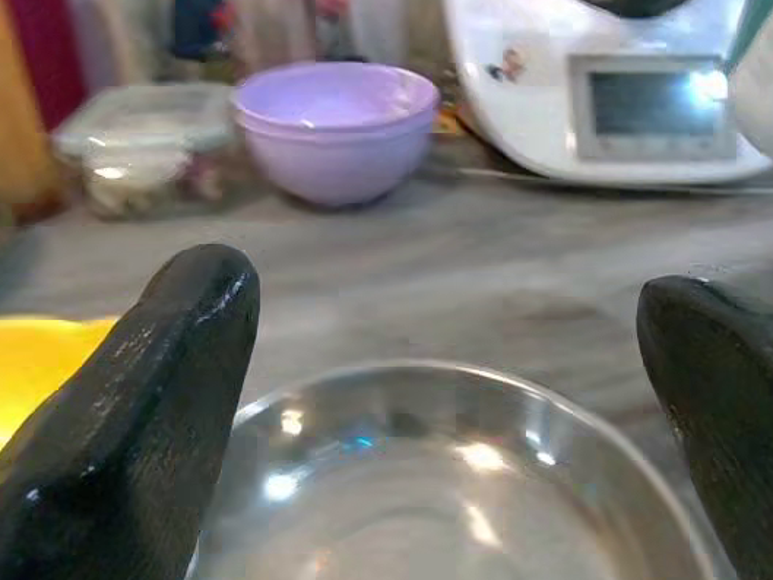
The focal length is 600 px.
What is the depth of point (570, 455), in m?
0.199
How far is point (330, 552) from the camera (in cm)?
18.5
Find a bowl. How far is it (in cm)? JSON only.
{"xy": [339, 132], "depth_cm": 36.3}
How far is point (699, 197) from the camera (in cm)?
44.8
